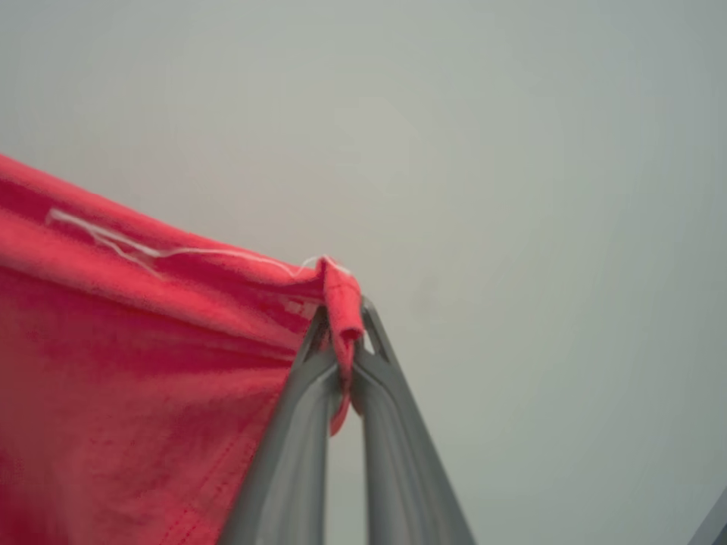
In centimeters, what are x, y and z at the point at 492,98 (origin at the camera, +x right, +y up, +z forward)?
(11.5, 15.5, 33.9)

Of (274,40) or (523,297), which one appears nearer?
(274,40)

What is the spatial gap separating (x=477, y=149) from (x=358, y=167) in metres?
0.109

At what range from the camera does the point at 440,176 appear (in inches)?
13.48

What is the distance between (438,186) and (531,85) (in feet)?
0.402

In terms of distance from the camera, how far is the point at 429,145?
33.7 cm

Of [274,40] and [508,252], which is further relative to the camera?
[508,252]

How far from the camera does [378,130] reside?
13.00 inches

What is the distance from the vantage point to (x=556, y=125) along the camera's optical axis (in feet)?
1.145

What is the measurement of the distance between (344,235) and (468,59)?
0.190 meters

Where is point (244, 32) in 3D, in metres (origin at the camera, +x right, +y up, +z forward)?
(-0.104, 0.210, 0.312)

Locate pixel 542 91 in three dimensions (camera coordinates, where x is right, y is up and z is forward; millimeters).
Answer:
(161, 163, 344)

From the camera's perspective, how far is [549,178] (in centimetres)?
35.5

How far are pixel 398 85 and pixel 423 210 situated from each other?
11.2cm

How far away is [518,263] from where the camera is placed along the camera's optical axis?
1.193ft

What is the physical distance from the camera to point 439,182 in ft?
1.126

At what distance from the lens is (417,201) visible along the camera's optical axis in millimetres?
344

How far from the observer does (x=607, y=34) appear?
0.338 meters

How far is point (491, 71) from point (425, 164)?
0.330 ft

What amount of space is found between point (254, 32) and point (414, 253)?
0.241m
